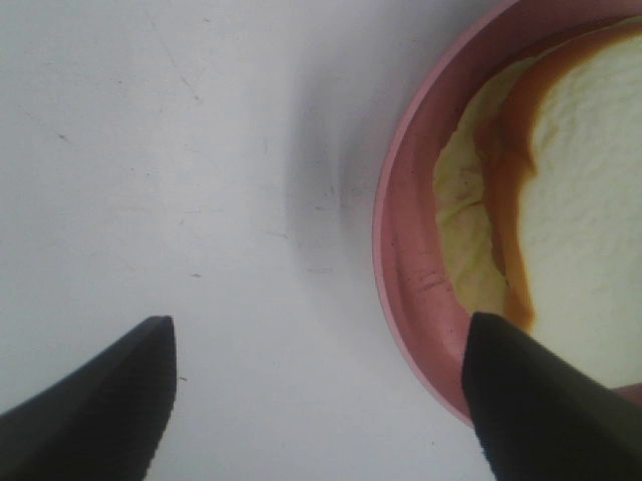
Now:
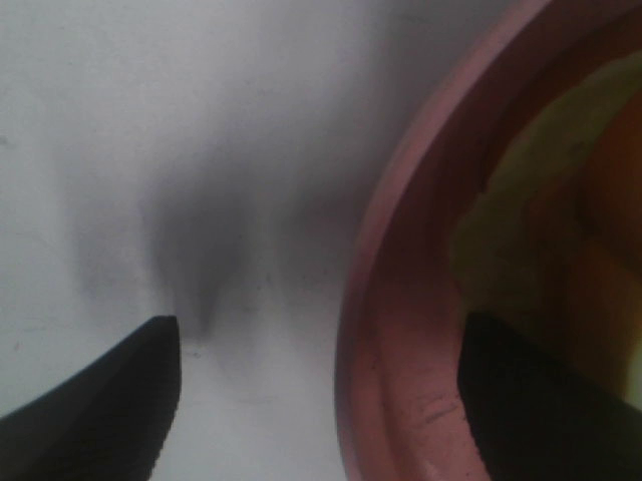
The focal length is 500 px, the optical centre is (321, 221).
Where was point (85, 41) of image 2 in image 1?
[248, 51]
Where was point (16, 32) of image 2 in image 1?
[213, 44]
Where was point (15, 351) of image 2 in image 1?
[181, 232]
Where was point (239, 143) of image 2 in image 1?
[324, 112]
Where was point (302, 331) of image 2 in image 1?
[351, 232]
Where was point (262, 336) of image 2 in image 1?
[327, 234]
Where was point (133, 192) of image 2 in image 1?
[262, 137]
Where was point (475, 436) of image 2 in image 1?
on the gripper
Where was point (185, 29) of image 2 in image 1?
[301, 47]
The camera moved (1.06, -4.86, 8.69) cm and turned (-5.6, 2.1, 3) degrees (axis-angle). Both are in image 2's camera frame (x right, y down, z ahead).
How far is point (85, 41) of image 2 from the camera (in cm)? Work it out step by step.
In image 1: (248, 51)
Lens distortion: small
Without the rotation = (248, 51) rotated by (5.6, -2.1, -3) degrees = (215, -2)
Disparity in x = 215 - 85 = 130 px
Pixels from centre = 215 - 321 = -106 px
Depth = (focal length × move right - pixels from centre × move ahead) / disparity = (500 × 1.06 - (-106) × 8.69) / 130 = (530 - (-921.14)) / 130 = 1451.14 / 130 = 11.2 cm
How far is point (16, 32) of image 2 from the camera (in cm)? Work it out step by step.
In image 1: (213, 44)
Lens distortion: small
Without the rotation = (213, 44) rotated by (5.6, -2.1, -3) degrees = (178, -8)
Disparity in x = 178 - 16 = 162 px
Pixels from centre = 178 - 321 = -143 px
Depth = (focal length × move right - pixels from centre × move ahead) / disparity = (500 × 1.06 - (-143) × 8.69) / 162 = (530 - (-1242.67)) / 162 = 1772.67 / 162 = 10.9 cm
